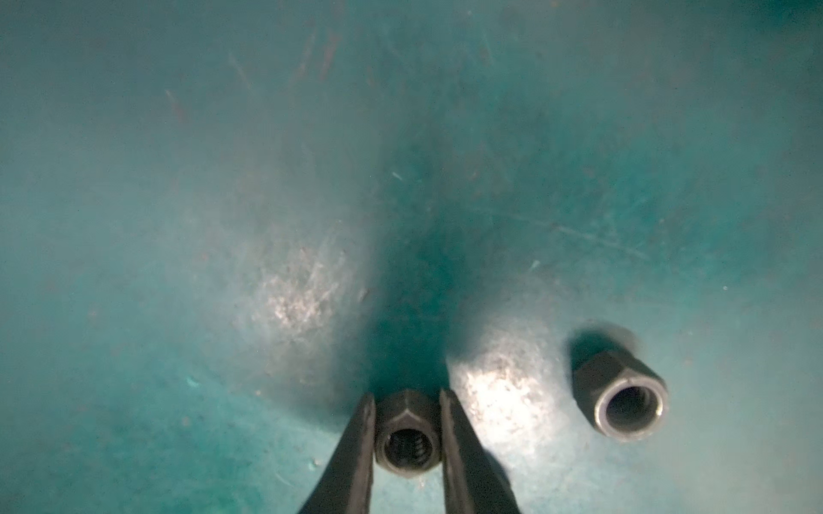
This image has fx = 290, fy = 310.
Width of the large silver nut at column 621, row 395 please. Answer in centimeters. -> I'd say 2.2 centimeters.
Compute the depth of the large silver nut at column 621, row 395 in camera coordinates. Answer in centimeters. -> I'd say 8.8 centimeters.
